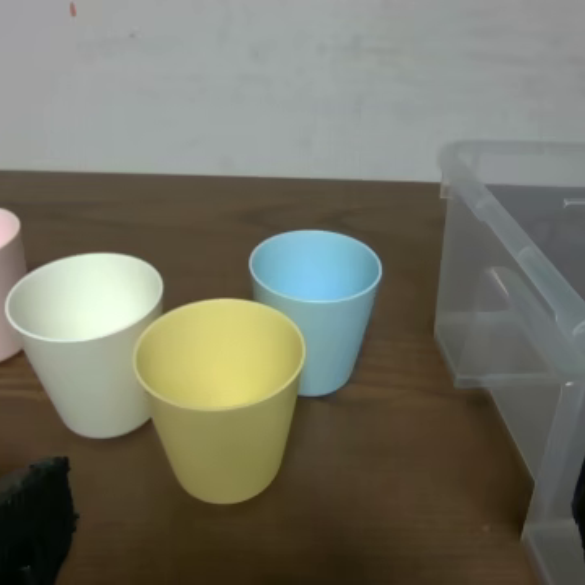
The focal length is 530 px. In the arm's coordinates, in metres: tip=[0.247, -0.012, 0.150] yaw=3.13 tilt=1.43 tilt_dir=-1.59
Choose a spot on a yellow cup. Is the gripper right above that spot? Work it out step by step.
Yellow cup: at (218, 355)
Going straight down, the gripper lands: below the picture
Error right in the picture ≈ -0.042 m
Error up in the picture ≈ 0.154 m
Picture right, in the arm's axes = (cos(yaw), sin(yaw)) = (cos(3.13), sin(3.13)) = (-1.000, 0.012)
Picture up, in the arm's axes = (-sin(yaw), cos(yaw)) = (-0.012, -1.000)
Move = error right × picture right + error up × picture up = -0.042 × (-1.000, 0.012) + 0.154 × (-0.012, -1.000) = (0.040, -0.155) m
Target = tip + move = (0.247, -0.012) + (0.040, -0.155) = (0.287, -0.167) m
Length of the move = √(0.040² + (-0.155)²) = 0.160 m
Lined up (within 0.02 m)? 0.160 ≥ 0.02, so no
